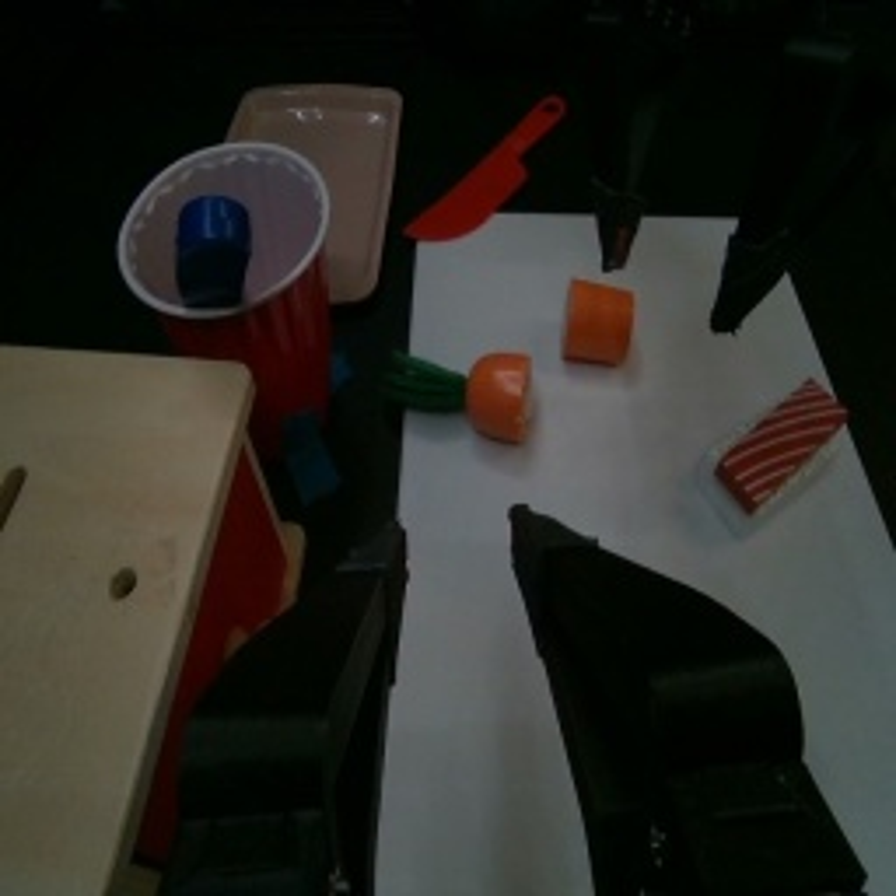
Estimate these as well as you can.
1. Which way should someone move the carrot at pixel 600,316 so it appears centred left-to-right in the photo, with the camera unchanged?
left
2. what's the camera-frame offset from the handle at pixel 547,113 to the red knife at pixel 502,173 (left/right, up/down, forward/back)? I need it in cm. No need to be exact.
left: 4 centimetres, down: 5 centimetres and back: 4 centimetres
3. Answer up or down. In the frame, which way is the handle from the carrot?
up
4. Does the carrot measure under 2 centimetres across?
no
